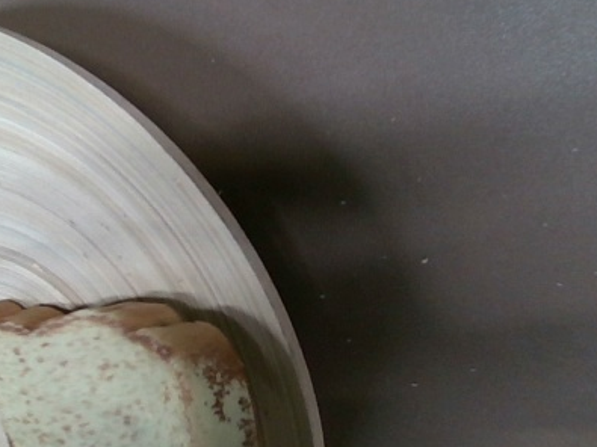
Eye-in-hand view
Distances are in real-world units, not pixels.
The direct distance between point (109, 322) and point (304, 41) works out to 10.4 centimetres.
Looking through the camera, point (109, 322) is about 15.7 centimetres away.
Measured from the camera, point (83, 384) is 16.3 centimetres away.
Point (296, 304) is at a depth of 20.6 centimetres.
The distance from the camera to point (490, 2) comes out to 17.1 centimetres.
